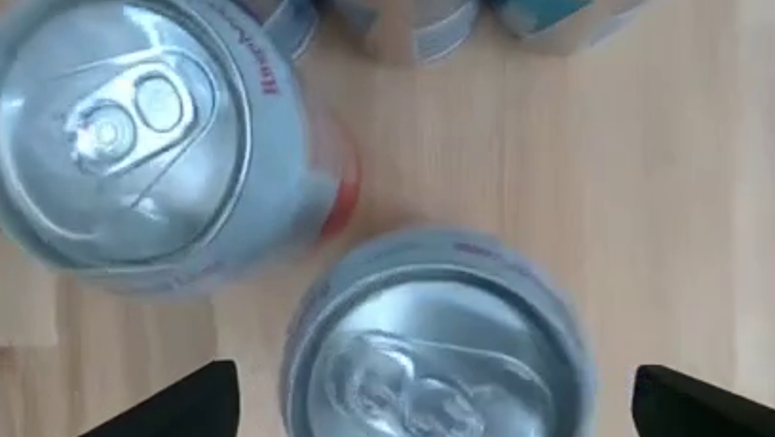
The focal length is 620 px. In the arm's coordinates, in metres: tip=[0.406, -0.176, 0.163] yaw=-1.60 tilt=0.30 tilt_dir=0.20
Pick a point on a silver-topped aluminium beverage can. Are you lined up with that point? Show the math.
Silver-topped aluminium beverage can: pixel (435, 390)
Going straight down, the gripper lands at: (452, 384)
Offset right in the picture ≈ -0.004 m
Offset up in the picture ≈ -0.001 m
Picture right, in the arm's axes = (cos(yaw), sin(yaw)) = (cos(-1.60), sin(-1.60)) = (-0.029, -1.000)
Picture up, in the arm's axes = (-sin(yaw), cos(yaw)) = (1.000, -0.029)
Move = offset right × picture right + offset up × picture up = -0.004 × (-0.029, -1.000) + (-0.001) × (1.000, -0.029) = (-0.001, 0.004) m
New position = tip + move = (0.406, -0.176) + (-0.001, 0.004) = (0.405, -0.172) m
Length of the move = √((-0.001)² + 0.004²) = 0.004 m
Lined up (within 0.02 m)? 0.004 < 0.02, so yes
